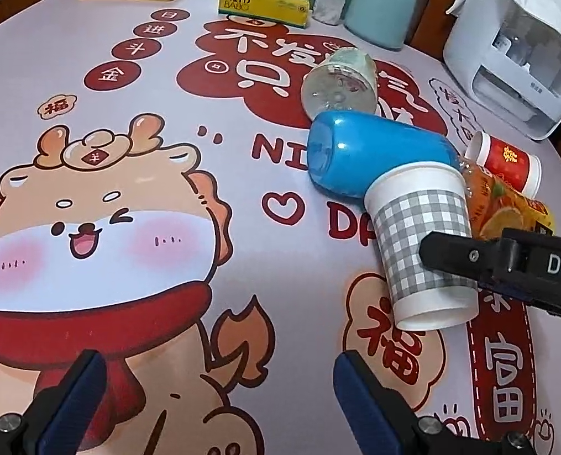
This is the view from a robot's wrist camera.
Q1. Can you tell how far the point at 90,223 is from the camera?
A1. about 7.1in

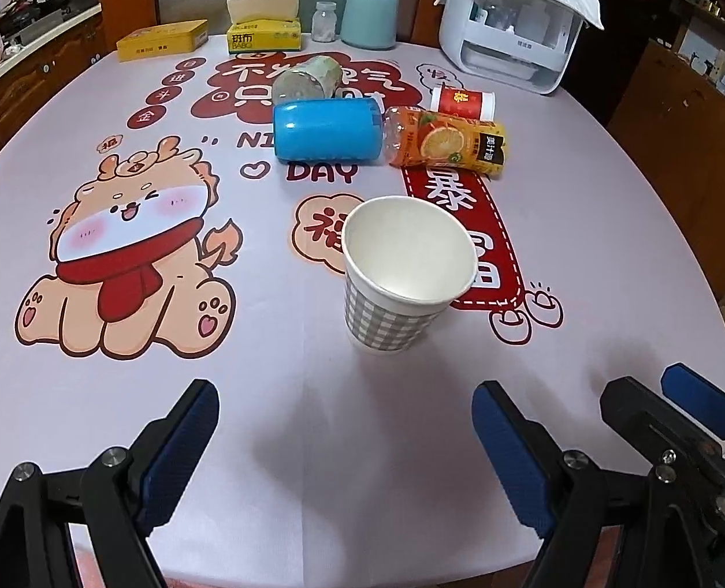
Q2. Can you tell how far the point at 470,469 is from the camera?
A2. about 7.9in

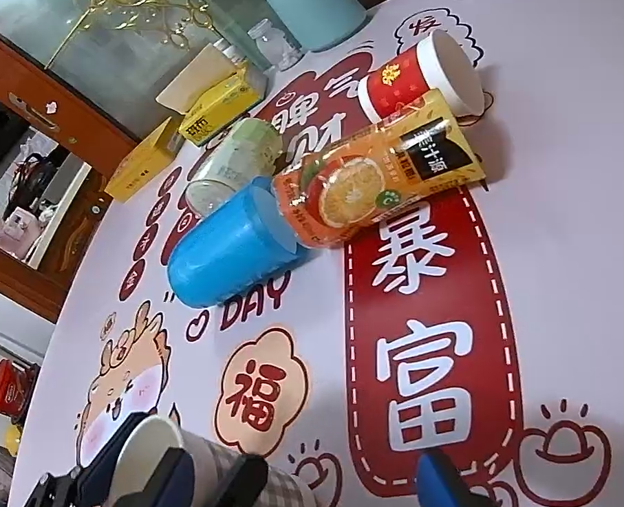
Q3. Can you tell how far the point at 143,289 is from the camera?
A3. about 18.6in

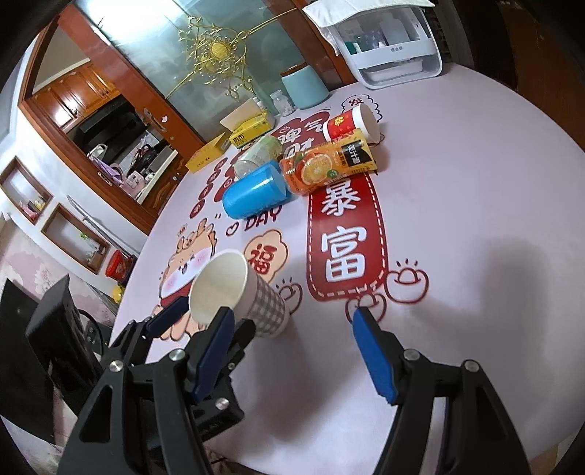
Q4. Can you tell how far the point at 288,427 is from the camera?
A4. about 6.3in

